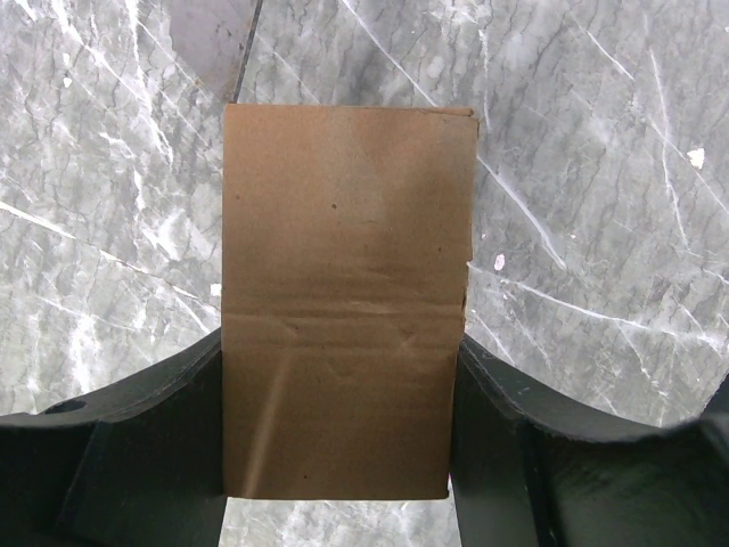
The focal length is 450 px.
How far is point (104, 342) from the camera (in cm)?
22.9
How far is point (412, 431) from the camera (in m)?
0.116
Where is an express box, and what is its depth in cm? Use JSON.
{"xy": [347, 262], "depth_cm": 10.9}
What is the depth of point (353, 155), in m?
0.106
